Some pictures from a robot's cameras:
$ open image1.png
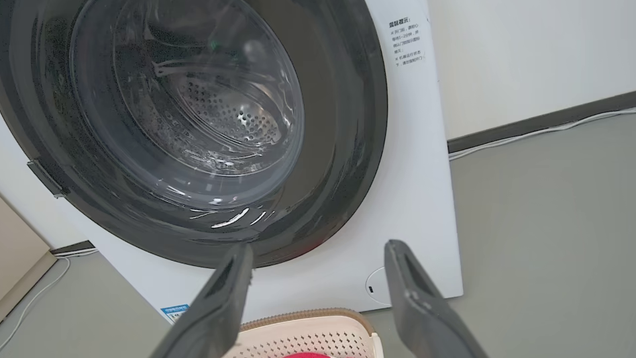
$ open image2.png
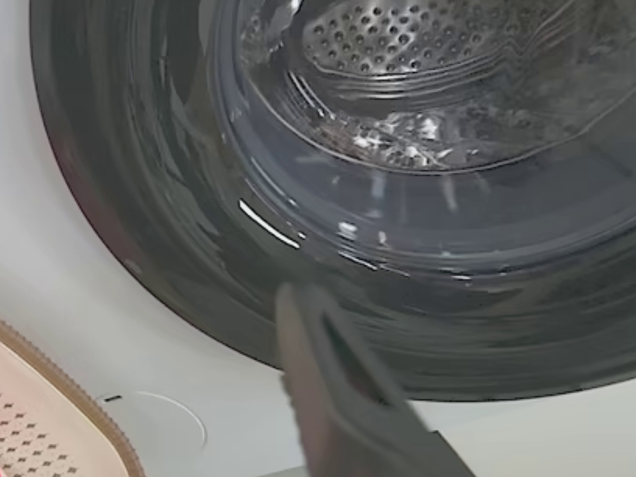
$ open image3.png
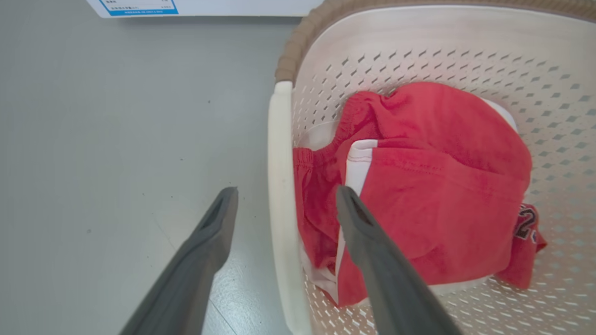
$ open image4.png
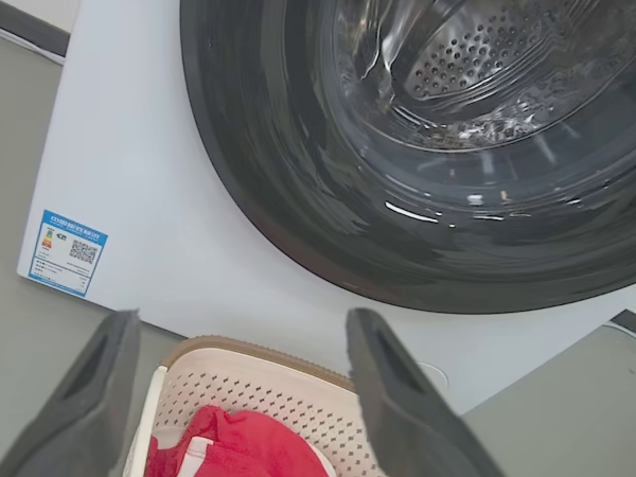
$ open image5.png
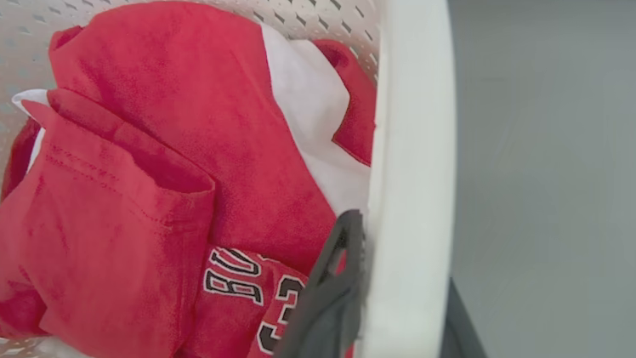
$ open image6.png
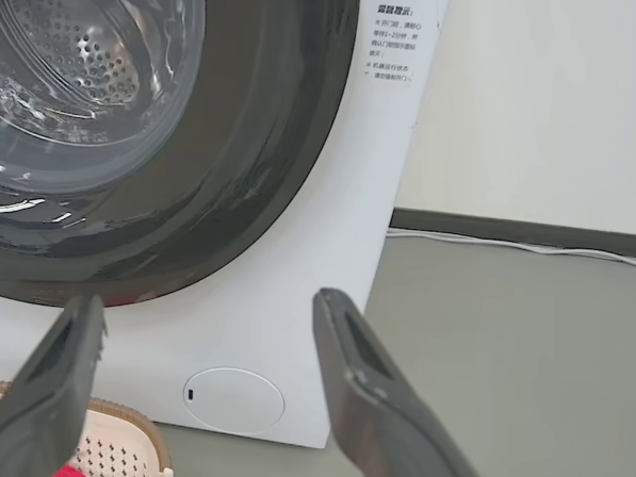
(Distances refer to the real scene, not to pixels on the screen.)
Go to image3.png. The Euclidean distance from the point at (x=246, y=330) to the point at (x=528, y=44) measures 35 cm.
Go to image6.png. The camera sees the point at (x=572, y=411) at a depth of 78 cm.
